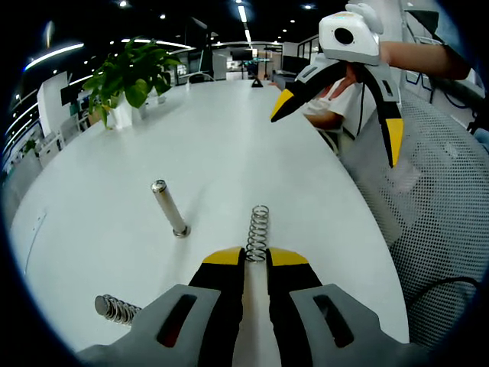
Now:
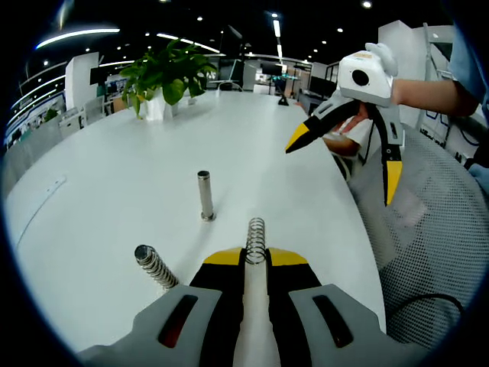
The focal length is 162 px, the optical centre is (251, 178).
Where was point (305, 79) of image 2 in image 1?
[277, 60]
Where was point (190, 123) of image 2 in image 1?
[160, 122]
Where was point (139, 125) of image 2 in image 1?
[109, 136]
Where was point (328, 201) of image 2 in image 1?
[323, 184]
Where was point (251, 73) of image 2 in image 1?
[222, 62]
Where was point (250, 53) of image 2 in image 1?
[219, 43]
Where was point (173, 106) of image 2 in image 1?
[140, 109]
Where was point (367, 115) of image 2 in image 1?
[356, 78]
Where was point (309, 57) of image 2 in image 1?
[279, 38]
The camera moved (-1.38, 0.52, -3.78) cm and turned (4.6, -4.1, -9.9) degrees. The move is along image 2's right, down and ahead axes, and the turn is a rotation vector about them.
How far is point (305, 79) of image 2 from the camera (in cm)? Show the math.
Same point in image 1: (277, 60)
Lens distortion: too large to triangulate
Depth ≈ 447.9 cm
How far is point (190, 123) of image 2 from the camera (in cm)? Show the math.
Same point in image 1: (160, 122)
Lens distortion: too large to triangulate
Depth ≈ 46.7 cm
